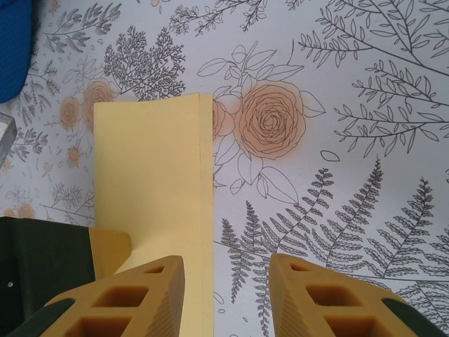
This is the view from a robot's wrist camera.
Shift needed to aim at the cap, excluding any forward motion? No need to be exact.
The lateral and vertical move bringing the gripper in line with the cap is 188 mm left and 89 mm up.
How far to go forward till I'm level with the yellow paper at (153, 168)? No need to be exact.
Counting only the direction the gripper points, the yellow paper at (153, 168) is ahead of the jaw tips by 101 mm.
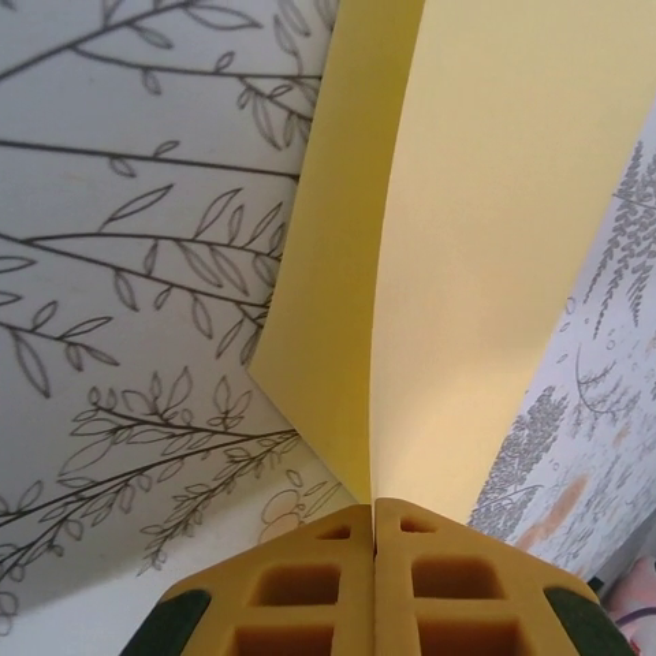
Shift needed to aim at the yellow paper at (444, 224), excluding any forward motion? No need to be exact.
The lateral and vertical move bringing the gripper in line with the yellow paper at (444, 224) is 11 mm right and 49 mm up.
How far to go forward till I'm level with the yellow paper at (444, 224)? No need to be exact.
Counting only the direction the gripper points, the yellow paper at (444, 224) is ahead of the jaw tips by 17 mm.
